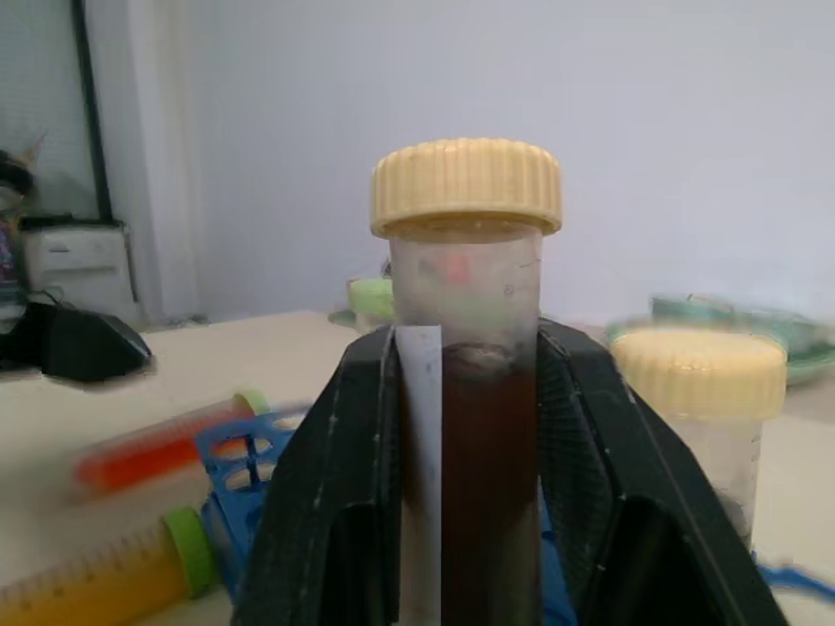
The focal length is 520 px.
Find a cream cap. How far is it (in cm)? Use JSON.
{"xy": [448, 176], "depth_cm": 7.2}
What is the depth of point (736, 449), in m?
0.098
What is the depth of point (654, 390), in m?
0.103
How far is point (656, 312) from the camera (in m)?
0.513
